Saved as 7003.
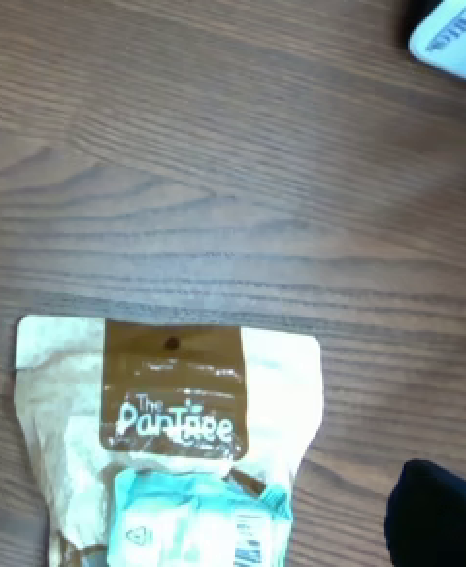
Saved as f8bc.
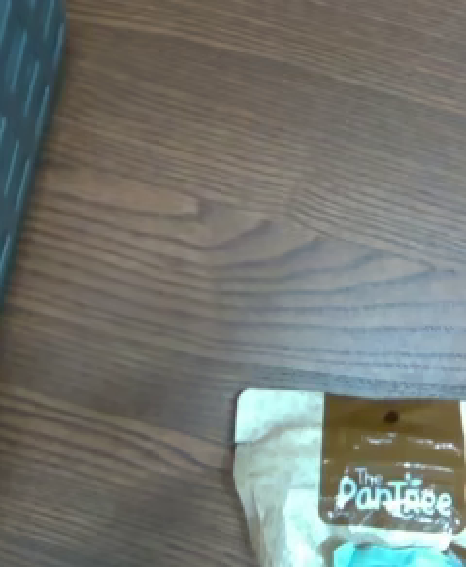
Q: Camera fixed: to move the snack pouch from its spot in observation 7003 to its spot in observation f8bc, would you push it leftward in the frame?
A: No
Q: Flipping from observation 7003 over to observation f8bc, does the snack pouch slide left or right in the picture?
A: Right
